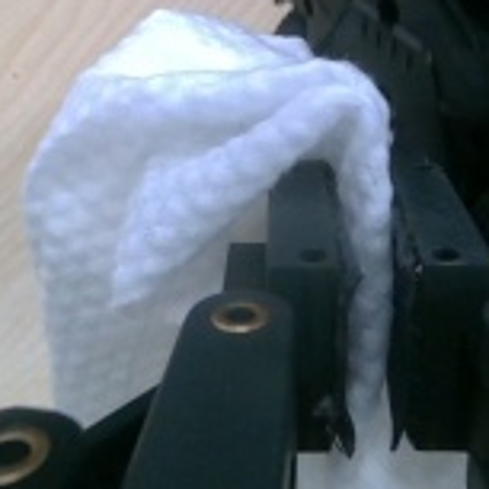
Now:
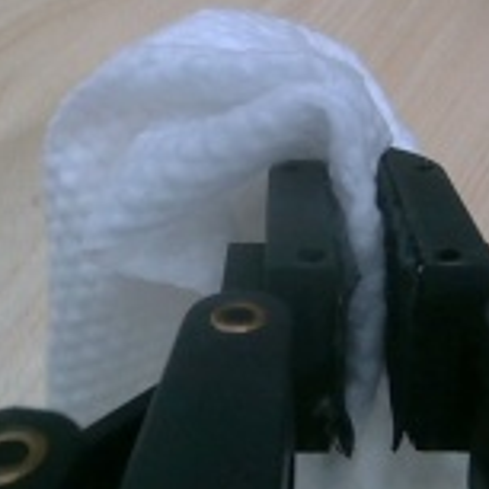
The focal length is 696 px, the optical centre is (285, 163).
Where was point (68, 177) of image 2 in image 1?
moved
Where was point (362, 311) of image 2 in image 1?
moved
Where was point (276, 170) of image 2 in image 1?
moved
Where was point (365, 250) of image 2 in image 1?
moved
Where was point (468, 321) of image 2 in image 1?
on the gripper
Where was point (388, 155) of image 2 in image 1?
on the gripper
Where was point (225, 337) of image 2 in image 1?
on the gripper
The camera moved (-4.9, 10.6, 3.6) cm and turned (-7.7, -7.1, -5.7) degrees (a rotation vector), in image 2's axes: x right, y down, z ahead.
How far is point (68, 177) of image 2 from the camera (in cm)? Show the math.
In image 1: it moved, so can't triangulate
Depth by eye ≈ 10.1 cm
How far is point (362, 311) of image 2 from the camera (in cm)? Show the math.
In image 1: it moved, so can't triangulate
Depth by eye ≈ 8.9 cm
